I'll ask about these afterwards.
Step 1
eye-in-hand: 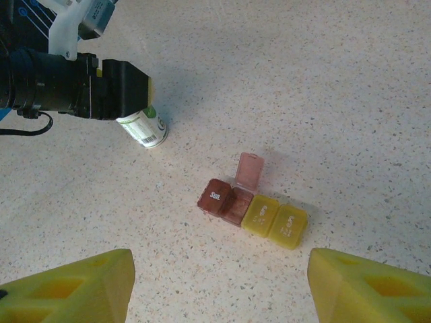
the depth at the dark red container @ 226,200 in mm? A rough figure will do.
294
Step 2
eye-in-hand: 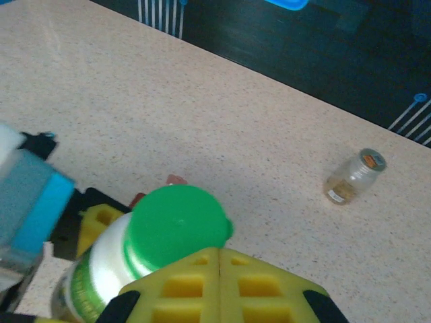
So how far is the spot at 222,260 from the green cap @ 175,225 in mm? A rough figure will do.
29
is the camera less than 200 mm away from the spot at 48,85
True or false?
False
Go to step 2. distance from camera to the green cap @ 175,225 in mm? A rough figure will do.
102
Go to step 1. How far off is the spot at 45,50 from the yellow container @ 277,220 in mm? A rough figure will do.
720
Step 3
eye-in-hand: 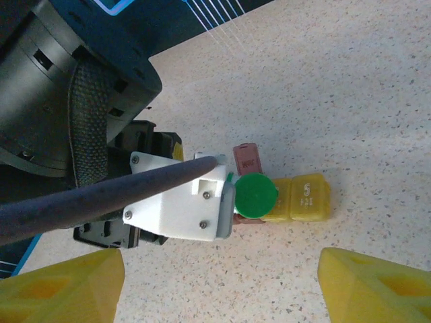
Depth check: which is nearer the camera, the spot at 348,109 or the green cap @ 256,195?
green cap @ 256,195
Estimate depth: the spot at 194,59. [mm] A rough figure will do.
572
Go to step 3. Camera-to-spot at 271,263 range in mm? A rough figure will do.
237
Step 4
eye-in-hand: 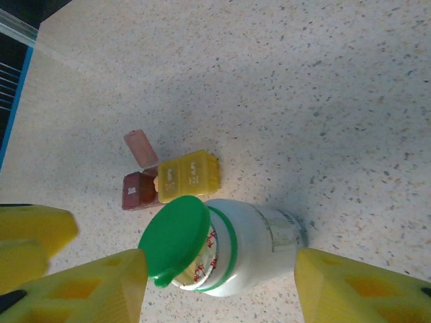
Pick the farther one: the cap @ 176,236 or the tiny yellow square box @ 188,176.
tiny yellow square box
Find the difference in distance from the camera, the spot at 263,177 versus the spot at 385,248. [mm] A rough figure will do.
58
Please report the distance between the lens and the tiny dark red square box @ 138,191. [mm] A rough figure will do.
273
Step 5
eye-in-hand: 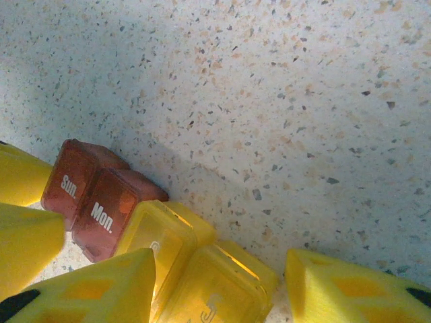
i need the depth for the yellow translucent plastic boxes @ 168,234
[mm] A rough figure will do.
93
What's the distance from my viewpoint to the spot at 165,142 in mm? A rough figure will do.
128
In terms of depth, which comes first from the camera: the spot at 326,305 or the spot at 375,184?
spot at 326,305
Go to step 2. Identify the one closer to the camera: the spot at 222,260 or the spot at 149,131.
spot at 222,260
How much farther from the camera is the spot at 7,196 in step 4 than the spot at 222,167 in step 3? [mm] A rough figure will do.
391
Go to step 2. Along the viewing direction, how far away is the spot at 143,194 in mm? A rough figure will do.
354
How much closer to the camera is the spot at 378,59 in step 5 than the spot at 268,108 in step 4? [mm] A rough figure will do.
143
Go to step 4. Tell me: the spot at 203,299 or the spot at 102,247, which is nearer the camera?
spot at 203,299
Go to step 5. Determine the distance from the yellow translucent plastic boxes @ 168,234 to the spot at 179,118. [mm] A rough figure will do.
57
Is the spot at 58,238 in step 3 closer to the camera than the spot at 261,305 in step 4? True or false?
False
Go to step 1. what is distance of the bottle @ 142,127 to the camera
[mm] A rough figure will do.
347
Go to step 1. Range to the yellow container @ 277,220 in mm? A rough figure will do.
263
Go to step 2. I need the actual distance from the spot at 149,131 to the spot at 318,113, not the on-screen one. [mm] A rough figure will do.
339
